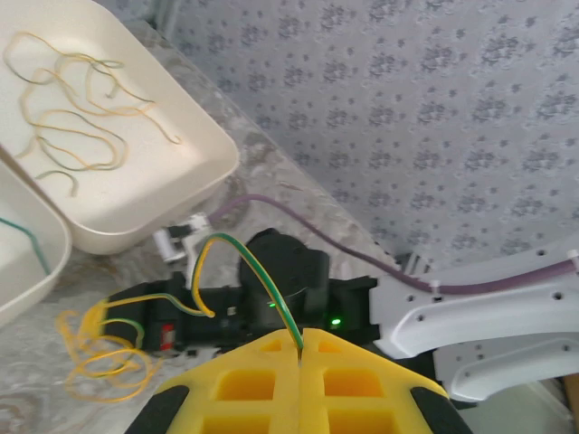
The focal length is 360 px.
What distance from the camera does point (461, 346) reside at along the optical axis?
1.275 feet

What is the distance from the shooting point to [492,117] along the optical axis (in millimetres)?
559

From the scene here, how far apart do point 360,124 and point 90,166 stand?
18.01 inches

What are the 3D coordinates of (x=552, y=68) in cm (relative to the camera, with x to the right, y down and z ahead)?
(36.1, -20.9, 49.1)

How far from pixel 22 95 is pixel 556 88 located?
0.743m

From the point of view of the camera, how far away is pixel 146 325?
31.2cm

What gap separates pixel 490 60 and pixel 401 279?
0.408 meters

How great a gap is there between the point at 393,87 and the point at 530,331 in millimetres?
461

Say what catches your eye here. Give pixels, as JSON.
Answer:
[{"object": "green-and-yellow cable", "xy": [240, 249]}]

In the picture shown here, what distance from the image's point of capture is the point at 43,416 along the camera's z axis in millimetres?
329

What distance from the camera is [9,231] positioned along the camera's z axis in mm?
386

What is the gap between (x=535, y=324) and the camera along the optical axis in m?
0.255

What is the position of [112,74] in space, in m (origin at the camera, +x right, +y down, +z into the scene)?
(-0.296, -0.234, 0.574)

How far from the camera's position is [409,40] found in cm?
55.6

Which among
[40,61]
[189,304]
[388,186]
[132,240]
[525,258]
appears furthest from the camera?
[388,186]

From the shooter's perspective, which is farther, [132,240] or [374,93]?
[374,93]

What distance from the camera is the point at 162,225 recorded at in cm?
46.6

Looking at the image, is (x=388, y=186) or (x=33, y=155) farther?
(x=388, y=186)
